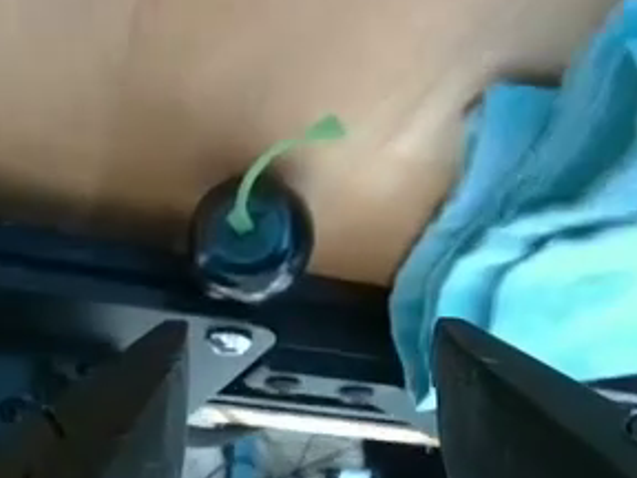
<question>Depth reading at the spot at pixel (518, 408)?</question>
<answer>~7.8 cm</answer>
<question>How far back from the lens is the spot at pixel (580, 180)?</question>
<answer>~12.1 cm</answer>
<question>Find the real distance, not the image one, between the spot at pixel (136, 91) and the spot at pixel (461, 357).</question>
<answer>~6.9 cm</answer>
